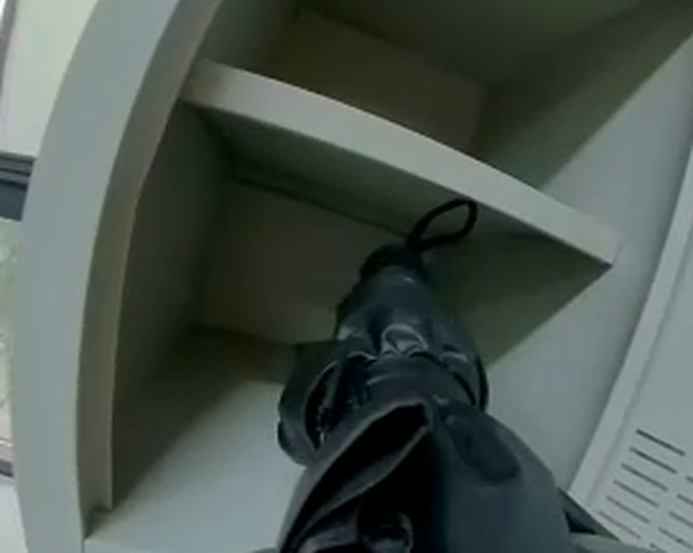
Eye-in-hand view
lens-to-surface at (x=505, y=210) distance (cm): 19.4
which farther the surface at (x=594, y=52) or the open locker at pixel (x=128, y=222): surface at (x=594, y=52)
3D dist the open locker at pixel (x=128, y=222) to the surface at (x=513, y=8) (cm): 39.2
